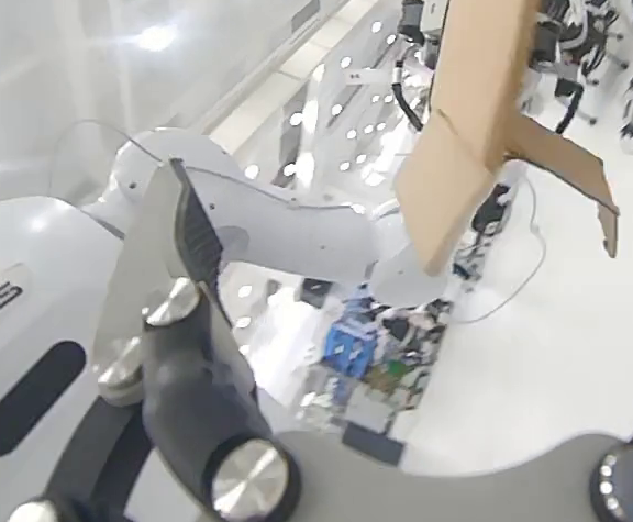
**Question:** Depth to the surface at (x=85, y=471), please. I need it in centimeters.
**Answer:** 9.2 centimeters

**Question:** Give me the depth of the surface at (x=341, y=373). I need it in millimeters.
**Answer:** 6666 millimeters

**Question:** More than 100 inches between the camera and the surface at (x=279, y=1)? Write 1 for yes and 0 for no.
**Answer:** 1

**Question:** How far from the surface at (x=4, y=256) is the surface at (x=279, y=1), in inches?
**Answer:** 252.0 inches

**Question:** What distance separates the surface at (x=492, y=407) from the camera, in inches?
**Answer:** 142.3 inches

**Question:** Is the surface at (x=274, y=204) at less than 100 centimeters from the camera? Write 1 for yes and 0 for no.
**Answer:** 1

